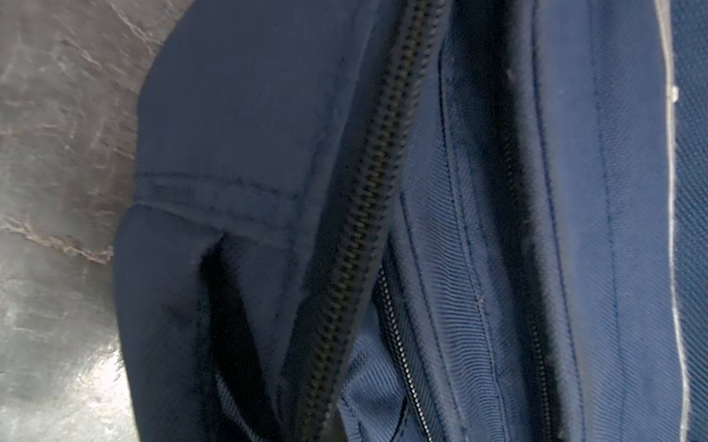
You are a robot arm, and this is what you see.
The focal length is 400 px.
### Does the camera see pixel (444, 241) at a greater distance than pixel (619, 431)?
no

### Say the depth of pixel (587, 254).
103mm

### please estimate depth for pixel (461, 365)
109mm

### Is the gap between the camera and pixel (84, 376) smaller than 200mm?
yes

### Give an estimate of the distance between pixel (619, 431) and pixel (84, 376).
156mm

### Please tell me the depth of pixel (619, 243) as seen from the camera.
110mm

### From the camera's point of view, is pixel (624, 103) more than 200mm away?
no

